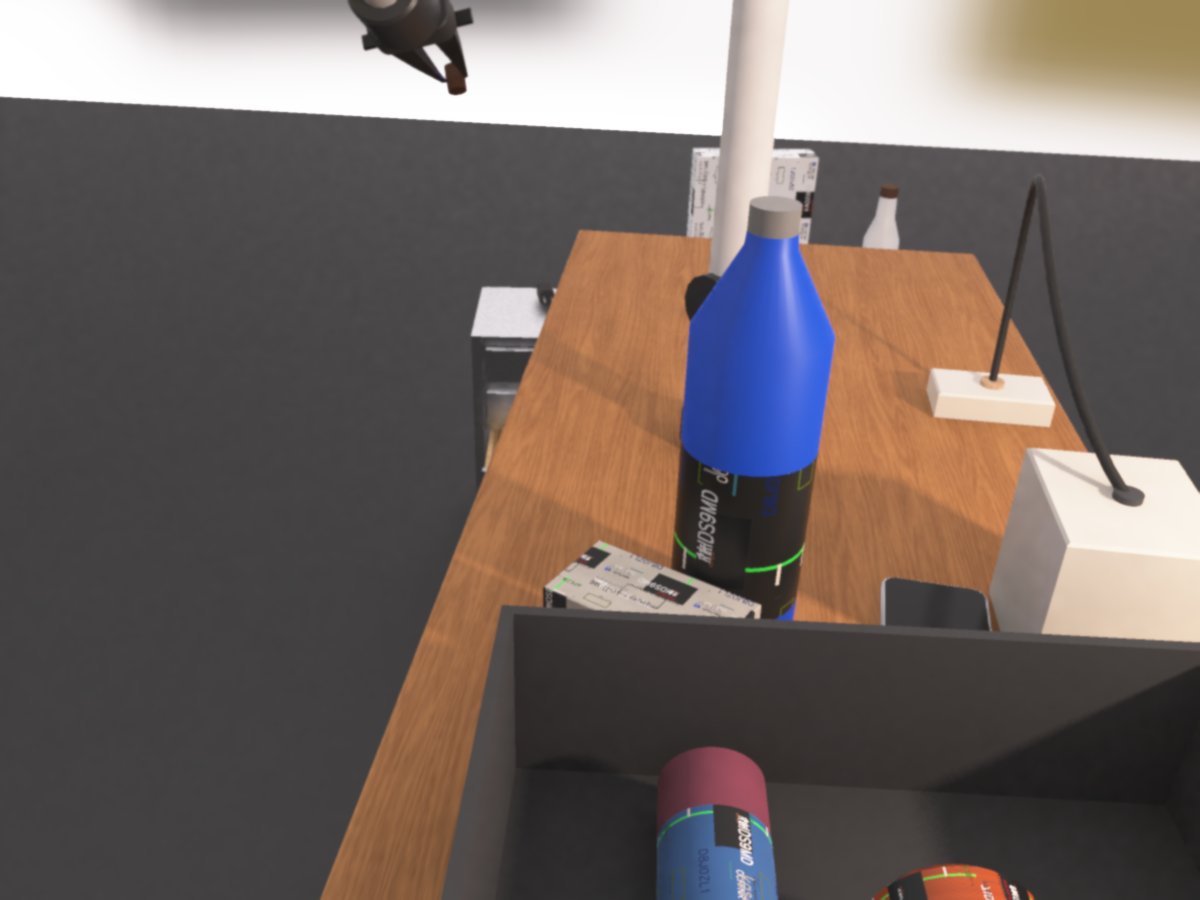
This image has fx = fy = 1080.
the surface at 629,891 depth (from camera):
0.575m
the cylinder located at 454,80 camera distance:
1.176m
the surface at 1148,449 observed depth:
2.391m
